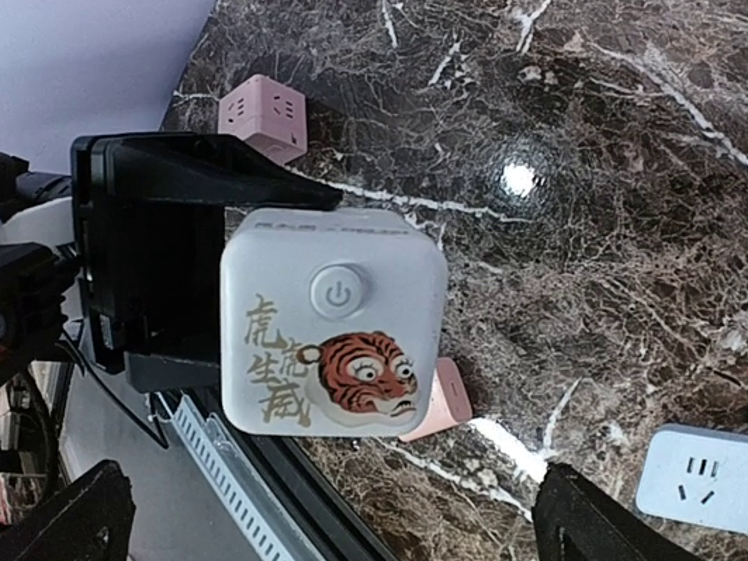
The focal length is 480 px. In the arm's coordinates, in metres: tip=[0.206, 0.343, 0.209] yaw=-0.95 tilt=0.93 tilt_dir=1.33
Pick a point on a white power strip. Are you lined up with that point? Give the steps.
White power strip: pixel (707, 477)
Spot straight below the gripper: (574, 398)
Gap right in the picture ≈ 0.077 m
Gap up in the picture ≈ -0.039 m
Picture right, in the arm's axes = (cos(yaw), sin(yaw)) = (cos(-0.95), sin(-0.95)) = (0.582, -0.813)
Picture up, in the arm's axes = (-sin(yaw), cos(yaw)) = (0.813, 0.582)
Move = gap right × picture right + gap up × picture up = 0.077 × (0.582, -0.813) + (-0.039) × (0.813, 0.582) = (0.013, -0.085) m
Goal = tip + move = (0.206, 0.343) + (0.013, -0.085) = (0.219, 0.258) m
Distance to move = √(0.013² + (-0.085)²) = 0.086 m
Lined up (within 0.02 m)? 0.086 ≥ 0.02, so no
